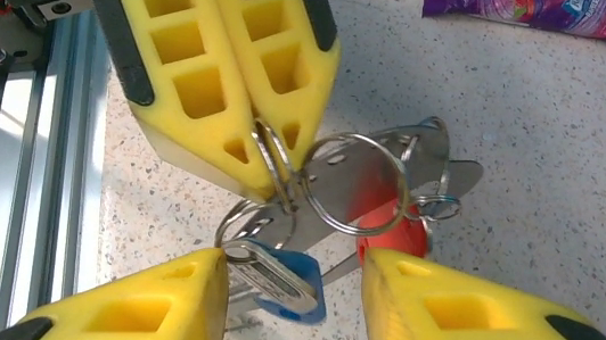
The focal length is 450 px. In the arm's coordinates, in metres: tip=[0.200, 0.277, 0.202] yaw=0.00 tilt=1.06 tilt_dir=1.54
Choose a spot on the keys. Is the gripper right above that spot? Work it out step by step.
Keys: at (264, 272)
Where the gripper would land: (290, 294)
Gap right in the picture ≈ -0.007 m
Gap up in the picture ≈ 0.005 m
Picture right, in the arm's axes = (cos(yaw), sin(yaw)) = (cos(0.00), sin(0.00)) = (1.000, 0.000)
Picture up, in the arm's axes = (-sin(yaw), cos(yaw)) = (0.000, 1.000)
Move = gap right × picture right + gap up × picture up = -0.007 × (1.000, 0.000) + 0.005 × (0.000, 1.000) = (-0.007, 0.005) m
Target = tip + move = (0.200, 0.277) + (-0.007, 0.005) = (0.193, 0.282) m
Length of the move = √((-0.007)² + 0.005²) = 0.009 m
Lined up (within 0.02 m)? 0.009 < 0.02, so yes
